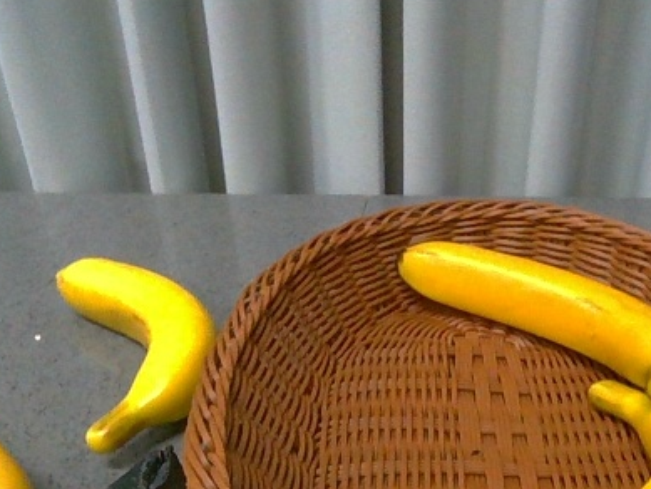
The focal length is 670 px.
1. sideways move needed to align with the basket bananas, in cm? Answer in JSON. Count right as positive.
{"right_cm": 8.2}
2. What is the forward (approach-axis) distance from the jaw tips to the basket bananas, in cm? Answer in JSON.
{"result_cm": 24.1}
